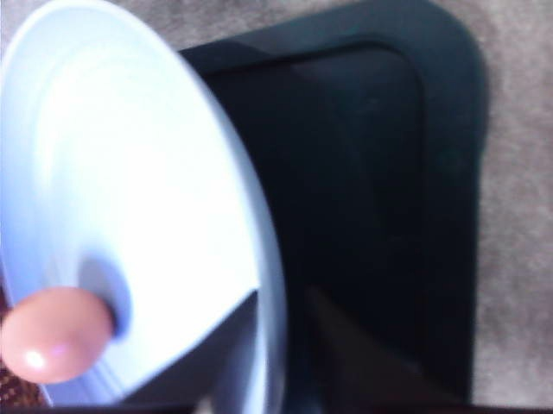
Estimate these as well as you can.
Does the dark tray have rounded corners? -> Yes, the dark tray's visible corner is rounded.
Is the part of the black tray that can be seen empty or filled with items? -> The visible part of the black tray looks empty.
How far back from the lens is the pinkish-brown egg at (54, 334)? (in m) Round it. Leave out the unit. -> 0.16
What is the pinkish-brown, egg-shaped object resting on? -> It is resting on the pale plate.
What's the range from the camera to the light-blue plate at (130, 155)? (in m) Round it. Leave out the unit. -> 0.16
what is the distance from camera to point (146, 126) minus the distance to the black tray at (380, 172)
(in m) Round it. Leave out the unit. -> 0.04
